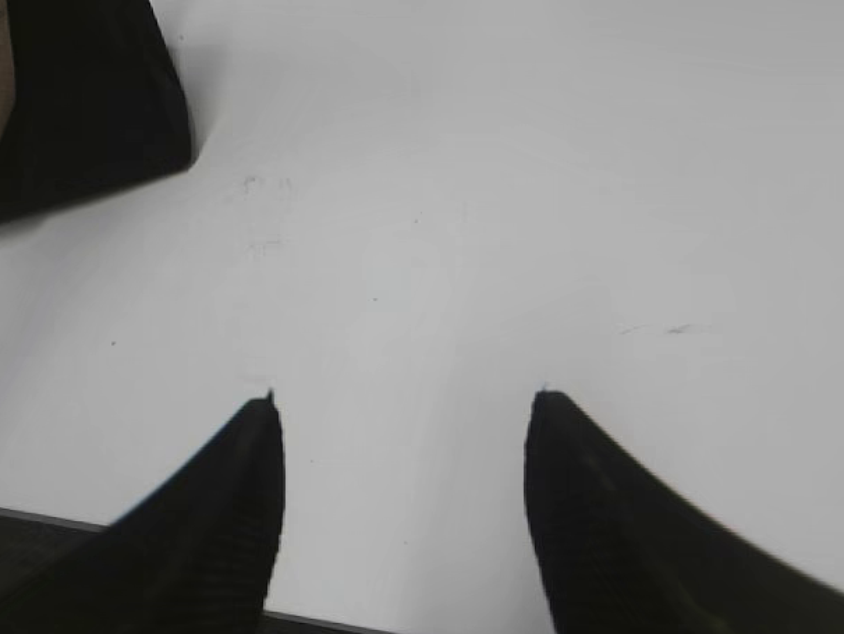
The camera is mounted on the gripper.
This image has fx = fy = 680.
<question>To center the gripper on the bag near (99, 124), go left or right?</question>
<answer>Left.</answer>
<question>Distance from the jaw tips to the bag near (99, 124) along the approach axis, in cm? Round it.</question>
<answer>Roughly 34 cm.</answer>
